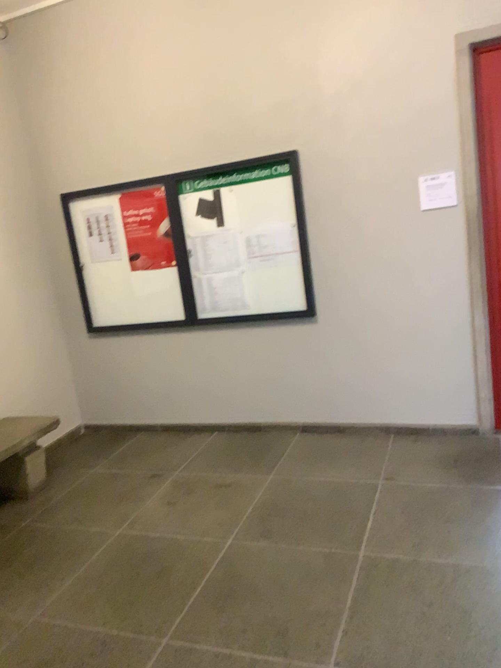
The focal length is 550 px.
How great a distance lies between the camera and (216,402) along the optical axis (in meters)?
4.31

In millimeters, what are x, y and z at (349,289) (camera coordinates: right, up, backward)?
(685, 253, -3775)

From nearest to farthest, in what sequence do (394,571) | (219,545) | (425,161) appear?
(394,571), (219,545), (425,161)

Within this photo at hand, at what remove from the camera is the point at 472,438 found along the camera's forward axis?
3578 millimetres

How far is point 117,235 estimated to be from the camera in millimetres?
4328

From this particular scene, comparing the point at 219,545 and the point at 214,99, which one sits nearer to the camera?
the point at 219,545

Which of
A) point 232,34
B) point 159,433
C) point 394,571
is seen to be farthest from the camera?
point 159,433

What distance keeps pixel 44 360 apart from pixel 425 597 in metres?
3.36

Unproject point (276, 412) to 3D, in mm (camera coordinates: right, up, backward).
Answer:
(205, -643, -4156)

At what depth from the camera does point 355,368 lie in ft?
12.7

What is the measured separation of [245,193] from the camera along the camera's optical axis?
3.88 meters

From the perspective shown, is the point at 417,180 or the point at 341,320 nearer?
the point at 417,180

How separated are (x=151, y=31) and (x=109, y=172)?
1.03 meters

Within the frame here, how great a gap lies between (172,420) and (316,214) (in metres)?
2.01

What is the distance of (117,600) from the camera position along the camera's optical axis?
2.50 m

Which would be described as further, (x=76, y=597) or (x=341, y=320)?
(x=341, y=320)

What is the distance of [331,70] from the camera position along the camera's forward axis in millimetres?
3504

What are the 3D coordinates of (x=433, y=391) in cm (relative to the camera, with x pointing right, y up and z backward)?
(124, -44, -373)

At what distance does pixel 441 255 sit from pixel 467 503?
152 centimetres

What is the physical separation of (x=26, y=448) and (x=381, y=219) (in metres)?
2.74

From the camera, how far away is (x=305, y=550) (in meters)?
2.66

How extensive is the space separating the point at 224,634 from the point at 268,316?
2.24 meters

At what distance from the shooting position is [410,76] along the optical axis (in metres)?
3.35
